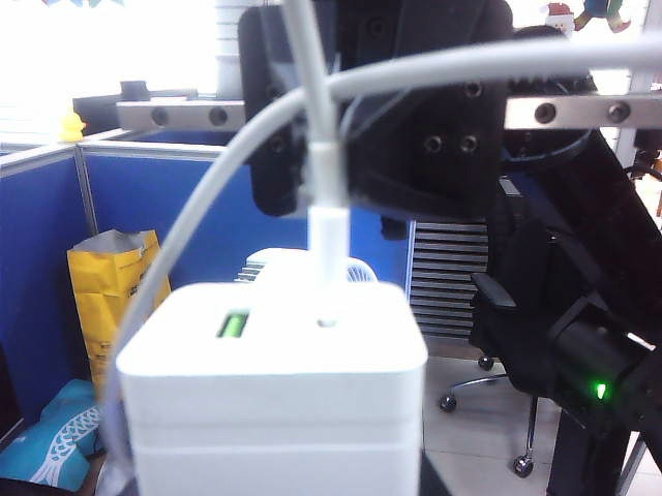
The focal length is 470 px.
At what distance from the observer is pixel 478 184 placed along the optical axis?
0.15 m

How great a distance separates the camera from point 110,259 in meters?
0.75

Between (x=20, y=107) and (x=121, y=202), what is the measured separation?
1.76 m

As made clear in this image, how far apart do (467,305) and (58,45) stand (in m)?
2.26

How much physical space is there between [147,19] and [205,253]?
1.55m

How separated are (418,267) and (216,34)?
4.593ft

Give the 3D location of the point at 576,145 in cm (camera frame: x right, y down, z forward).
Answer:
(13.1, -5.8, 26.2)

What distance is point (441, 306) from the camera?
2460mm

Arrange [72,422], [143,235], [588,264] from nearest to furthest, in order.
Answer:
1. [588,264]
2. [72,422]
3. [143,235]

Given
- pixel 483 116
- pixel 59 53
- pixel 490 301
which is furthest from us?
pixel 59 53

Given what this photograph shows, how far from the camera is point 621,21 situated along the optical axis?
1820mm

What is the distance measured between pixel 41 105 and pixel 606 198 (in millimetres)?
2490

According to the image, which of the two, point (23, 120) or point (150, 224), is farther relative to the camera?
point (23, 120)

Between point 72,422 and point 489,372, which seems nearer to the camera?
point 72,422

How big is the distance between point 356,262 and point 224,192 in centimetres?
34.4

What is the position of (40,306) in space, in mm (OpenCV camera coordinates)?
(-502, 96, 792)

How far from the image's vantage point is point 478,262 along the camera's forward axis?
232.6cm

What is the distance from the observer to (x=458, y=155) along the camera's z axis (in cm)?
14.3

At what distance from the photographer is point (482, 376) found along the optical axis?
240.2cm

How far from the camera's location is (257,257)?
63.9 cm

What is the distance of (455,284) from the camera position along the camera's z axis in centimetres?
239.7

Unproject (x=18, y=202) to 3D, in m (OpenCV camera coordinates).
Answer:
(-0.496, -0.073, 0.727)

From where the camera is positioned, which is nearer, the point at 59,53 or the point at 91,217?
the point at 91,217
